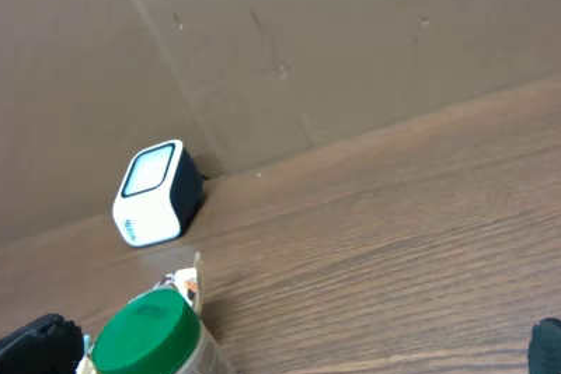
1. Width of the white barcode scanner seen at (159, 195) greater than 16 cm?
Nope.
